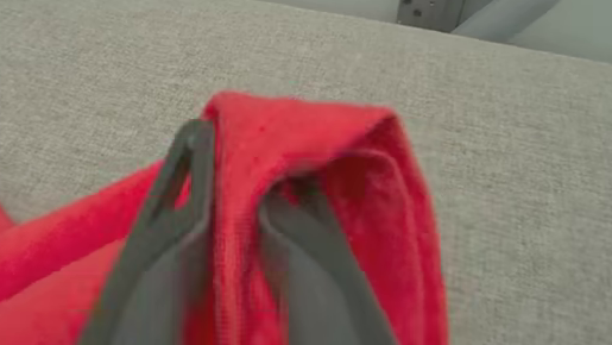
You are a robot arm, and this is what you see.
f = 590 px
Q1. Is the spot at (294, 257) in excess of 20 centimeters from the lens?
A. No
B. Yes
A1. A

Q2. What is the depth value of the spot at (63, 187)?
A. 18.2 centimeters
B. 25.7 centimeters
A2. A

Q3. Compared with the spot at (487, 284), is the spot at (279, 76) farther from the camera?
A. No
B. Yes
A3. B

